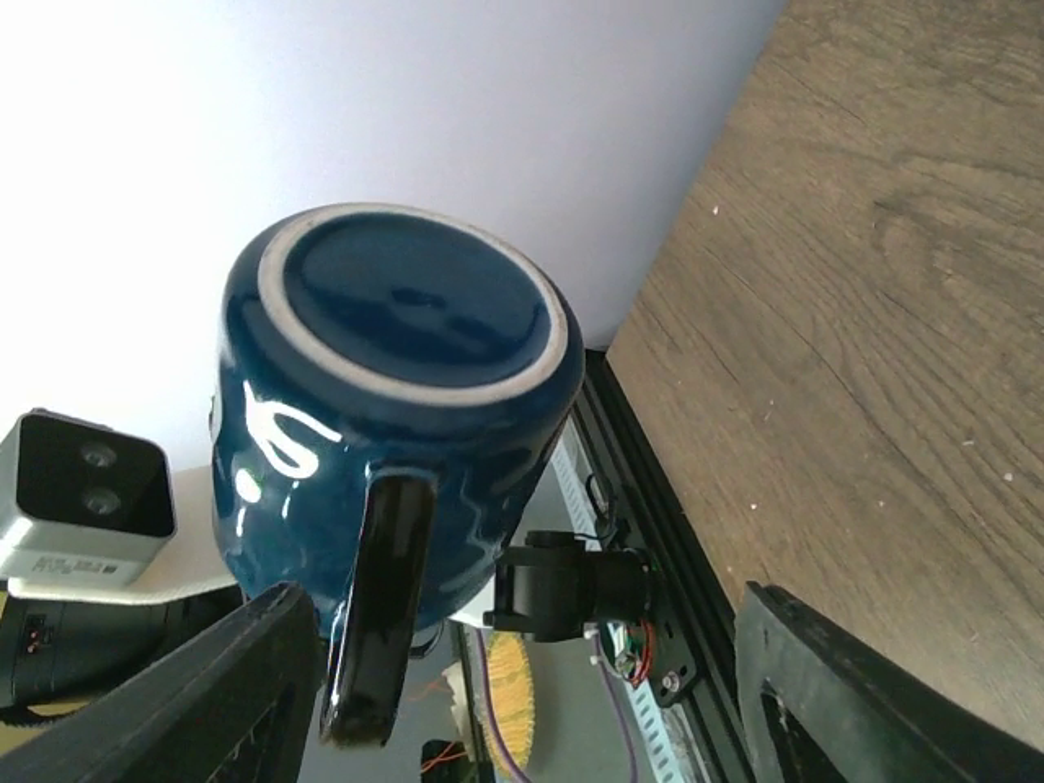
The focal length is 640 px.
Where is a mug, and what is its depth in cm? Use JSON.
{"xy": [400, 359], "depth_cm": 13.2}
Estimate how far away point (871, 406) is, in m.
0.391
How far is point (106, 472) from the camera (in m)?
0.188
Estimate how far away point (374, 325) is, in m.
0.137
